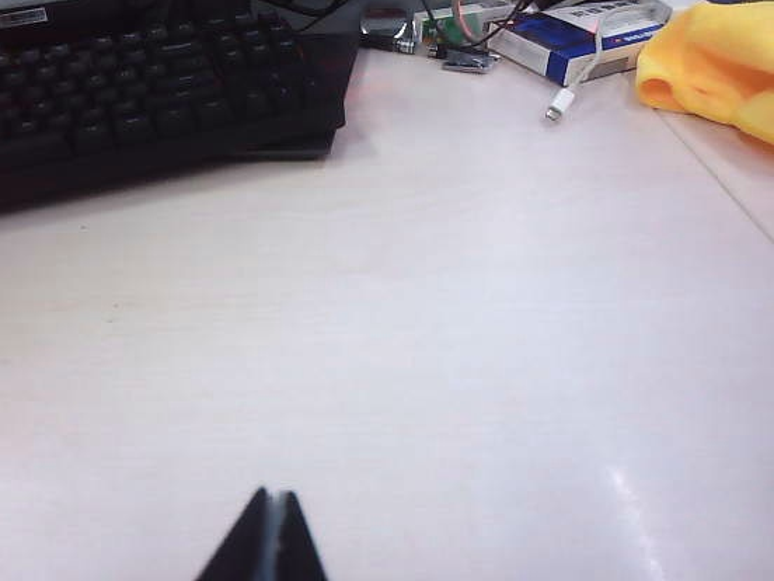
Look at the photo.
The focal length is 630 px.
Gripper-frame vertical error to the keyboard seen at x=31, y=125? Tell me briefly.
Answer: Move 38 mm down.
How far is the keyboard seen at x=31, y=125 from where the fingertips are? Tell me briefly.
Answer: My estimate: 335 mm.
